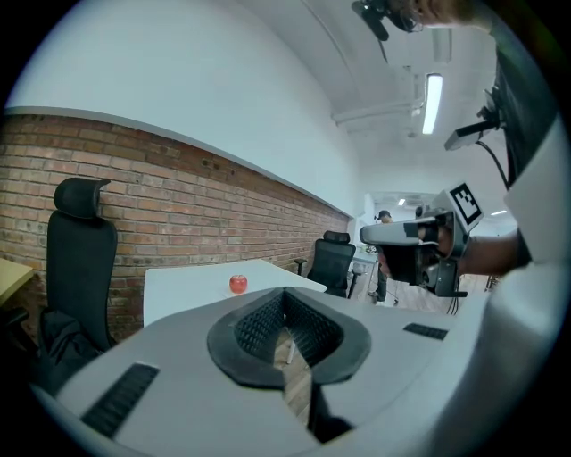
Please report how much more distance separates the camera from the point at x=388, y=138 than from the point at x=178, y=170.
A. 26.6 inches
B. 40.8 inches
C. 62.7 inches
D. 17.3 inches
C
From the viewpoint of this shot, is the point at x=313, y=128 under 80 inches away?
A. No
B. Yes
B
How far off is the point at x=268, y=220 from the point at x=388, y=138?
A. 242.3 inches
B. 63.7 inches
C. 472.5 inches
D. 124.3 inches
D
How far does the point at x=178, y=170 sit from the point at x=194, y=244?
A. 7.7 inches
B. 3.6 inches
C. 1.7 inches
D. 16.2 inches
D
checking depth order, the point at x=292, y=234 or the point at x=279, y=181 nearer the camera?
A. the point at x=292, y=234
B. the point at x=279, y=181
B
which one closer to camera, the point at x=194, y=244 or the point at x=268, y=220?
A. the point at x=268, y=220
B. the point at x=194, y=244
B
